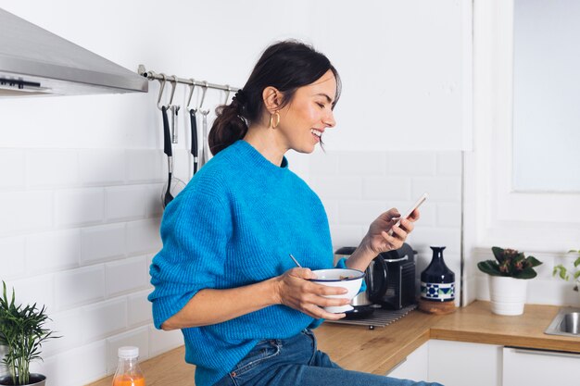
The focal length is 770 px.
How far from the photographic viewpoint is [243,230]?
1.67 meters

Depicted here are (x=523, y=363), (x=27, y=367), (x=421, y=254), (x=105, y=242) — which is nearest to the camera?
(x=27, y=367)

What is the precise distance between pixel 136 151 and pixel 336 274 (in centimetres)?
77

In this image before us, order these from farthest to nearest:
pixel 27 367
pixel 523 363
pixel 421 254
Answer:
pixel 421 254, pixel 523 363, pixel 27 367

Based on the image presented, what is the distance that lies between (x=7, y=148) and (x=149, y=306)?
710 millimetres

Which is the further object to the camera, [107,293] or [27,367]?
[107,293]

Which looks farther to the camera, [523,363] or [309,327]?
[523,363]

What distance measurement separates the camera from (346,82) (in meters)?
3.18

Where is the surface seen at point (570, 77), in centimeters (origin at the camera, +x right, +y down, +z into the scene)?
(113, -47, 309)

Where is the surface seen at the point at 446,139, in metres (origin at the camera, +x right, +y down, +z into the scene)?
(0.62, -0.21, 3.05)

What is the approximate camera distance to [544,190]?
314 cm

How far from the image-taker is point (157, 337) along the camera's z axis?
2.33 metres

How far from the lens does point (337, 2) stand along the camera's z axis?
318 centimetres

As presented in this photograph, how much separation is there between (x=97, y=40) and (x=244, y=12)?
0.81 meters

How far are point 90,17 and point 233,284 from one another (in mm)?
841

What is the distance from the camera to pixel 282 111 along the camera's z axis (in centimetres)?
182

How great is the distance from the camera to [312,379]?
1685 mm

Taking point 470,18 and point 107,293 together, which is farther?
point 470,18

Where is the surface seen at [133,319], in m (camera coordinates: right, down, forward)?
(-0.45, 0.37, 2.22)

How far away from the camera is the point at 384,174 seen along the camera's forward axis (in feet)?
10.3

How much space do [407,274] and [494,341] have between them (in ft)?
1.44

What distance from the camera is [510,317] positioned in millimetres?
2873

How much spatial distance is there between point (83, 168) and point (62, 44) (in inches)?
23.0
